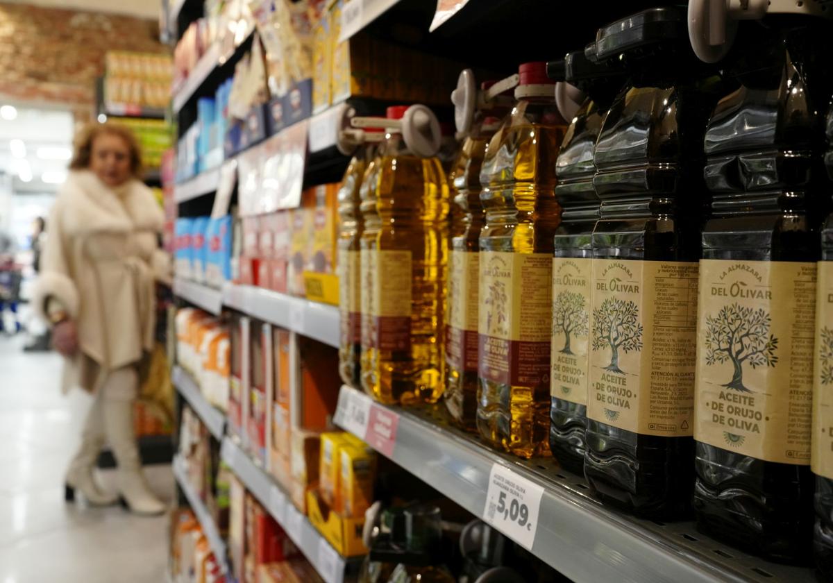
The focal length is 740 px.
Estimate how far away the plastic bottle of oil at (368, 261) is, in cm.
112.9
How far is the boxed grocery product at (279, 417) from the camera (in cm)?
174.4
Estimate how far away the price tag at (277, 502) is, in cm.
163.6
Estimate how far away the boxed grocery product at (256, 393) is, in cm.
194.3
